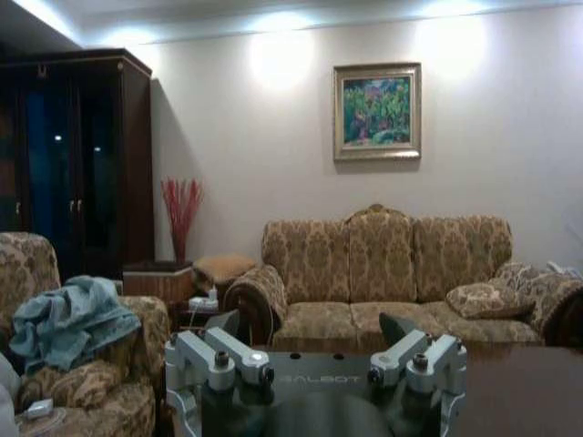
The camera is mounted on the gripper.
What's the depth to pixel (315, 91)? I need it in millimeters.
2811 mm.
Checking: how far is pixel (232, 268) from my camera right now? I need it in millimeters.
2432 mm.
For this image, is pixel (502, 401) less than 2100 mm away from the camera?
Yes.
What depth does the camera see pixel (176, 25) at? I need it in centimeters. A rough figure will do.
294 cm.
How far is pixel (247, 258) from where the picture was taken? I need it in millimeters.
2887 mm.
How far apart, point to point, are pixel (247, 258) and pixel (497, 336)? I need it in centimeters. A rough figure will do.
204 cm.
